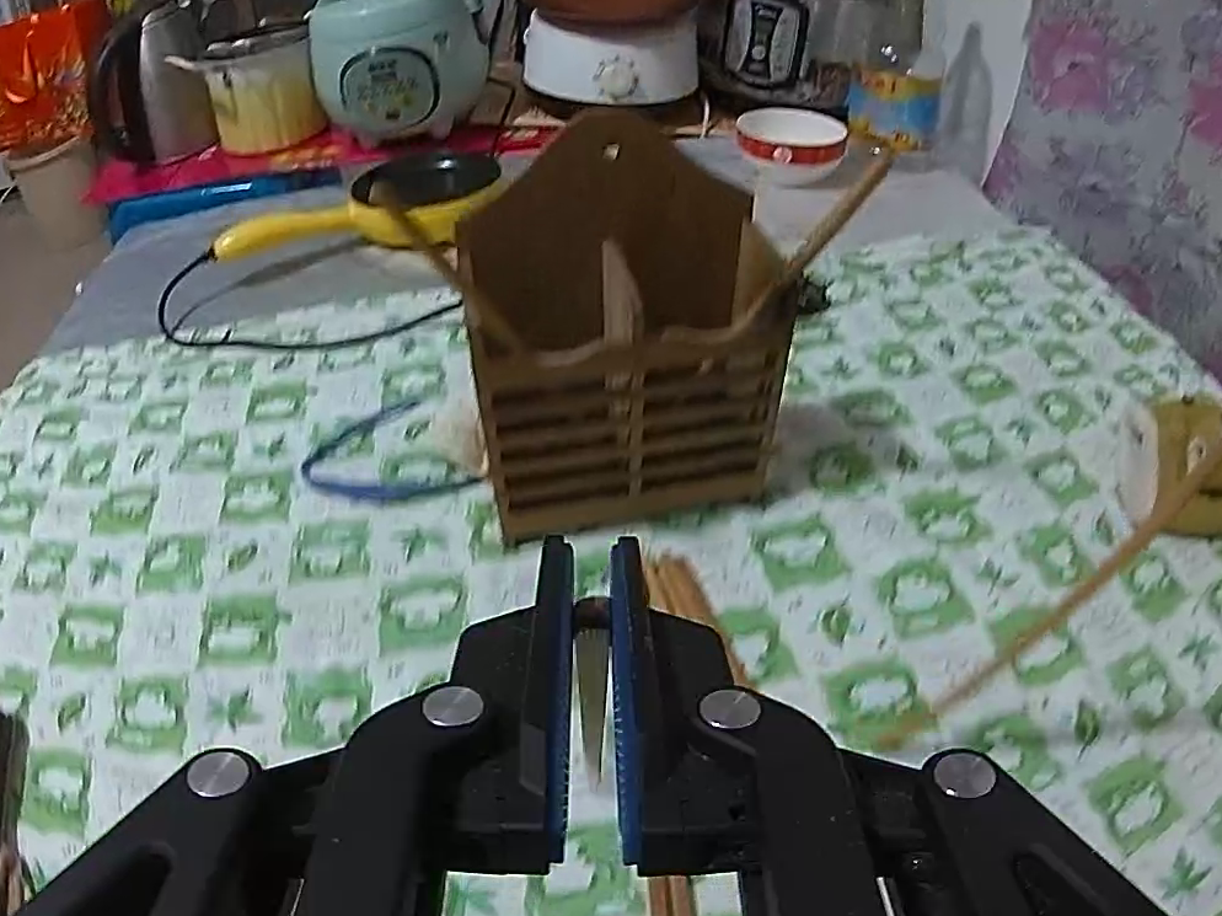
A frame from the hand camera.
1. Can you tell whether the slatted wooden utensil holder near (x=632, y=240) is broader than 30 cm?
No
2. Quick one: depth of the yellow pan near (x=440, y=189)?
About 67.8 cm
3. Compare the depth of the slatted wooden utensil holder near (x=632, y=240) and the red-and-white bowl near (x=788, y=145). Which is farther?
The red-and-white bowl
